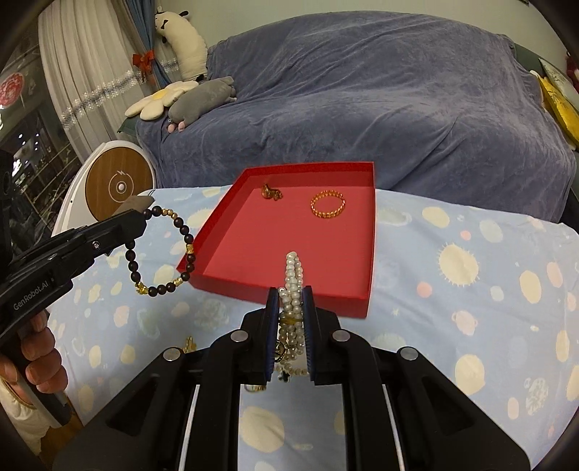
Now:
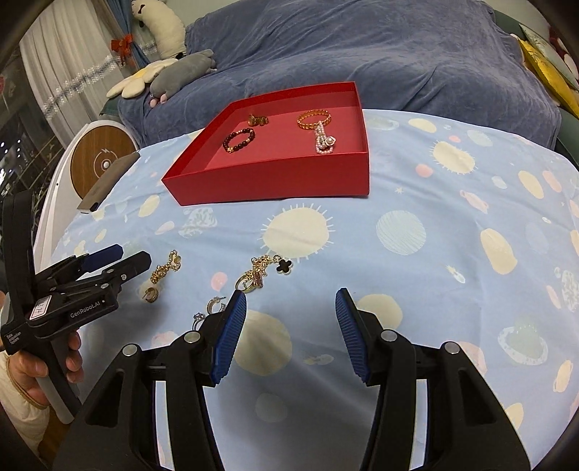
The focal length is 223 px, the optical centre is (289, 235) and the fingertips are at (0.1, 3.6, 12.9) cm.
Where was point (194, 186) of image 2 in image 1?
[208, 281]
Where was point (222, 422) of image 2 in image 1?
out of view
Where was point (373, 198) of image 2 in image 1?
[370, 318]
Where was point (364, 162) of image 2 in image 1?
[365, 302]
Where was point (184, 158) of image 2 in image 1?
[198, 240]
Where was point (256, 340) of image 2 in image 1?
[258, 427]
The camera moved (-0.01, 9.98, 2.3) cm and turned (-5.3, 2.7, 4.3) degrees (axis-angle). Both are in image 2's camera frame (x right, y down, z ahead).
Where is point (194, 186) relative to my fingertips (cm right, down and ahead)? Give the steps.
Same point in image 1: (208, 281)
Lens distortion: too large to triangulate
Depth by eye ≈ 23.7 cm
Right of the camera ≈ -11.0 cm
Down from the camera ≈ -5.7 cm
Offset = (right, down, depth) - fingertips = (-11.0, -5.7, 23.7) - (0.1, 3.6, 12.9) = (-11.1, -9.3, 10.8) cm
Would the fingertips close on that exact spot? no
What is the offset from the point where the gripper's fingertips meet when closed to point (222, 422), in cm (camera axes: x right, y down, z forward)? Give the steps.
Same point in image 1: out of view, so can't triangulate
Depth by eye ≈ 11.4 cm
Right of the camera ≈ -4.9 cm
Down from the camera ≈ 13.6 cm
Offset = (right, down, depth) - fingertips = (-4.9, 13.6, 11.4) - (0.1, 3.6, 12.9) = (-5.0, 10.0, -1.5) cm
Would the fingertips close on that exact spot? no
